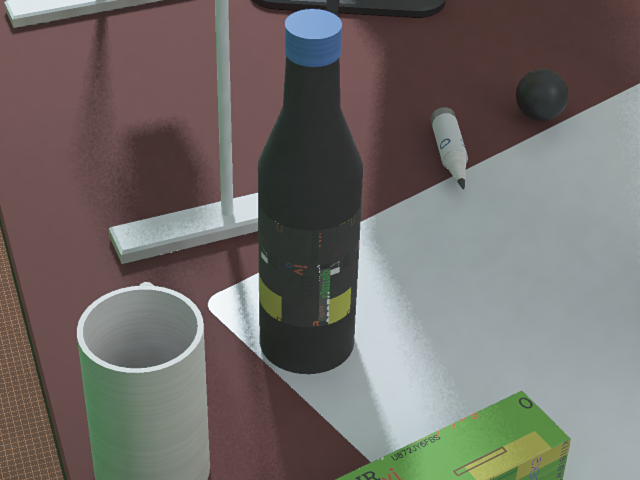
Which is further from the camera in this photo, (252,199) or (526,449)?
(252,199)

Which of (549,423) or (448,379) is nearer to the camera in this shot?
(549,423)

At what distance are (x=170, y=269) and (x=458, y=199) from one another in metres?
0.21

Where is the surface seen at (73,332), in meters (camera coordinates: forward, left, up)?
(0.883, 0.156, -0.059)

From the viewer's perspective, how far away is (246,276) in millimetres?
928

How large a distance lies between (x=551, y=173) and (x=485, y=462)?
32.5 centimetres

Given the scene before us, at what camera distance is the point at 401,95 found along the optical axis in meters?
1.09

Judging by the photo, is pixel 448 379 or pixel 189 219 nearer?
pixel 448 379

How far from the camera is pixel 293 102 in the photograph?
751 mm

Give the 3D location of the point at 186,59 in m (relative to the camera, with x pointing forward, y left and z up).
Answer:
(1.128, 0.108, 0.146)

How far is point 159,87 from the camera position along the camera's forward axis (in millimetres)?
1097

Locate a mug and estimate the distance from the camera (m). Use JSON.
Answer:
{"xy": [145, 402], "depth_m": 0.717}

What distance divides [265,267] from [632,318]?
0.823 ft

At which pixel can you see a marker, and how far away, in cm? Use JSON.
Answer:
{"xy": [450, 143], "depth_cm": 101.5}

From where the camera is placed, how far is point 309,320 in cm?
82.9

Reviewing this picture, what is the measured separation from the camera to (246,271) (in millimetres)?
931

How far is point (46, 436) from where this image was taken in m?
1.84

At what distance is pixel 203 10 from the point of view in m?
1.19

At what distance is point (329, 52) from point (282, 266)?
5.51 inches
